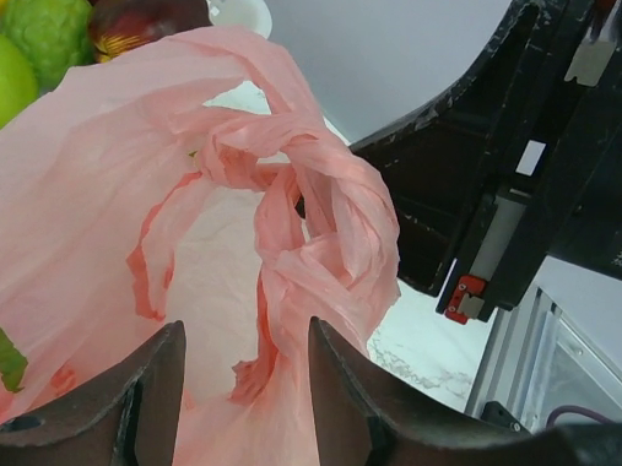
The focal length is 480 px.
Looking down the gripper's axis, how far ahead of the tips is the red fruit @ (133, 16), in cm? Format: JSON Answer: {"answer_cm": 23.9}
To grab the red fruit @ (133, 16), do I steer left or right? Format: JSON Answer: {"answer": "left"}
